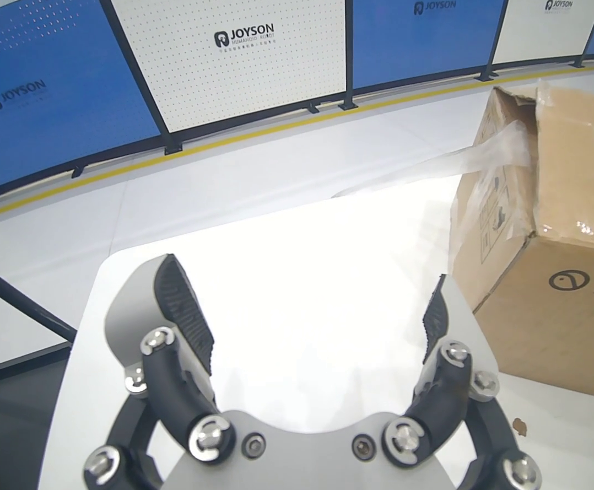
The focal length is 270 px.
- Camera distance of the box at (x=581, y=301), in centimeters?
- 14.0 centimeters
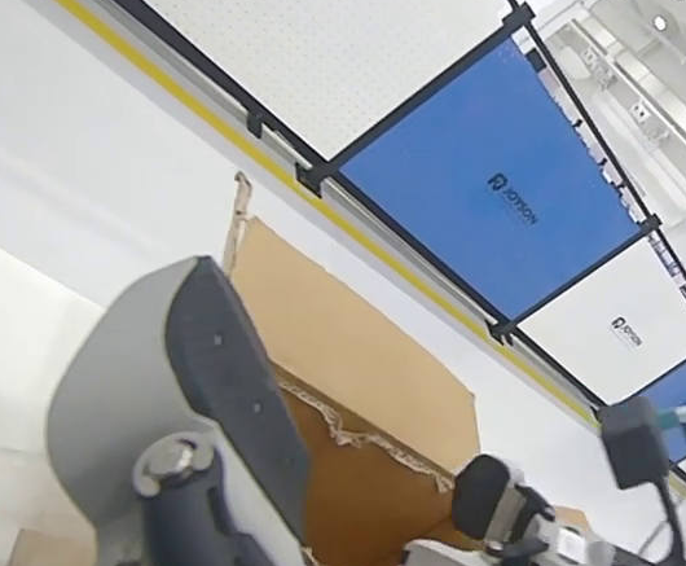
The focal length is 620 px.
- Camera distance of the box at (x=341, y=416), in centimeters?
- 49.9 centimeters
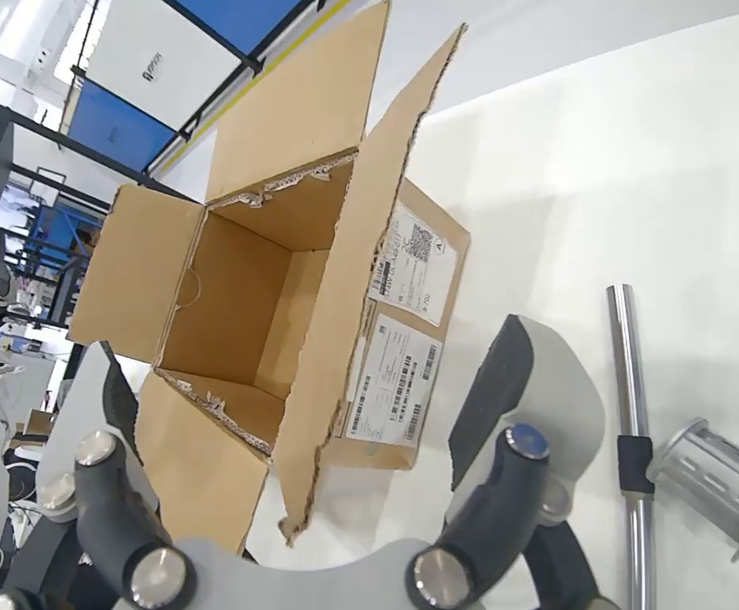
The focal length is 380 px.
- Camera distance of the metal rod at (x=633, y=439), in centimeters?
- 25.0 centimeters
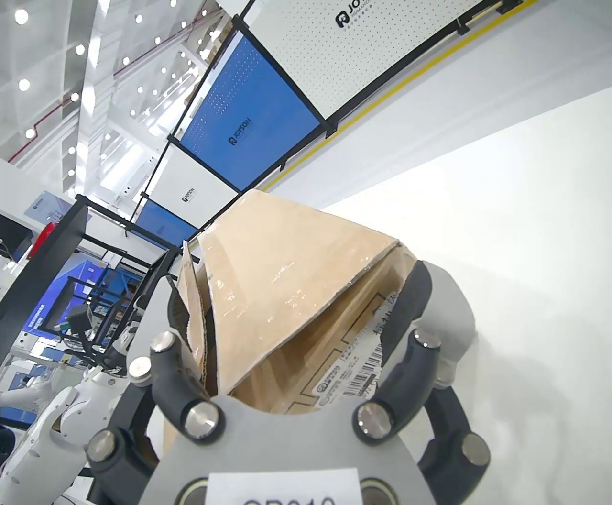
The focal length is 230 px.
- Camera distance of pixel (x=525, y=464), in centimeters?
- 14.2 centimeters
